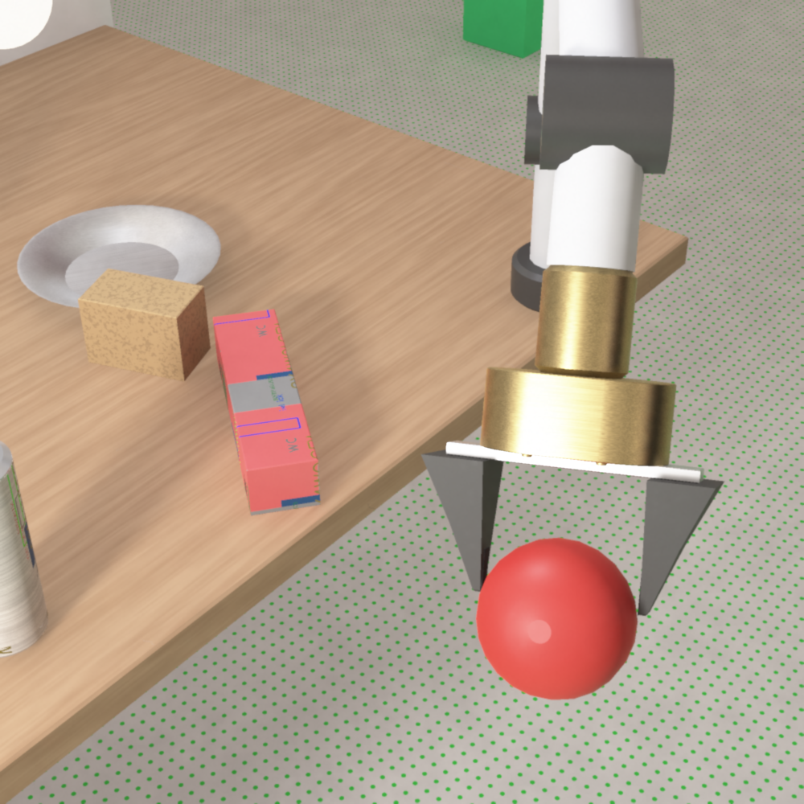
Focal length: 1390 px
Which of the two, the plate near (x=116, y=246) or the box near (x=145, y=324), is further from the camera?
plate

Camera-to-point at (x=753, y=725) range in centimeters? No need to be exact. Leave out the unit.
161

What's the depth of the point at (x=706, y=775) in this frame in centimeters? No need to be exact. Leave out the unit.
155

